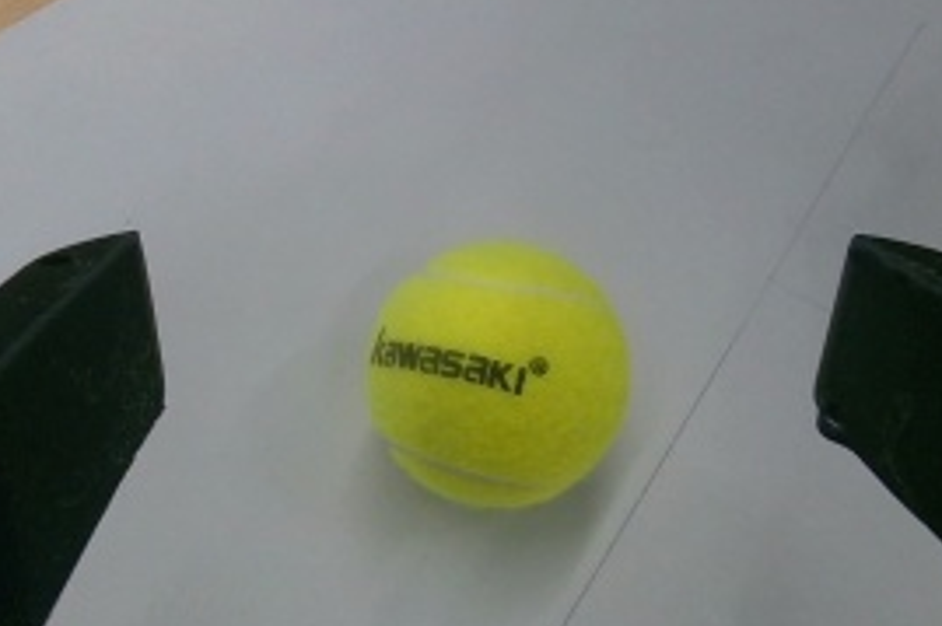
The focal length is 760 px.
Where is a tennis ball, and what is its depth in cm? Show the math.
Position in the image: (499, 365)
Edges: (499, 243), (499, 505)
Apparent size = 505 − 243 = 262 px
Real size ≈ 6.2 cm
Distance = focal length × real size / apparent size = 760 × 6.2 / 262 = 18.0 cm
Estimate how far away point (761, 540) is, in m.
0.210
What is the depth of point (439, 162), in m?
0.279
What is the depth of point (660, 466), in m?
0.220
